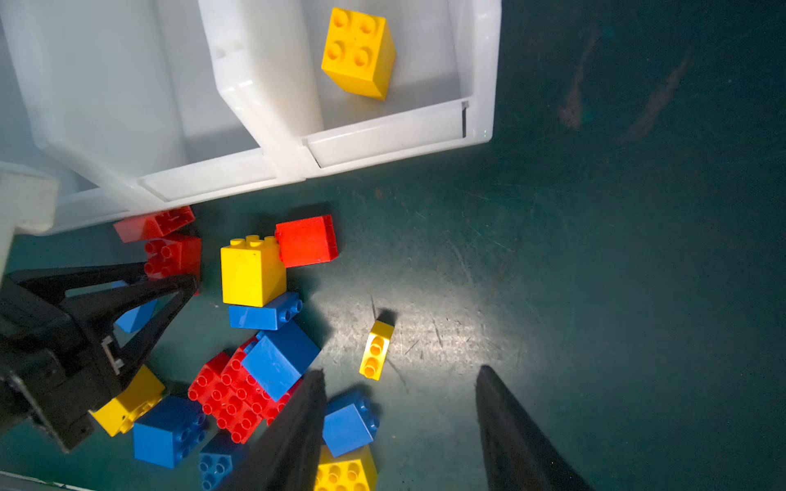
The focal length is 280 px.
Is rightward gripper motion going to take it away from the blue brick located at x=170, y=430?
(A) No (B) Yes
(B) Yes
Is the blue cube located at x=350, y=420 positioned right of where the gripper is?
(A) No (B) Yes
(A) No
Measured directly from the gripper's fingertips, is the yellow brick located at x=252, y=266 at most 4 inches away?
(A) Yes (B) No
(B) No
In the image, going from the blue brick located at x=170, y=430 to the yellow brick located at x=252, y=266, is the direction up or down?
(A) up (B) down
(A) up
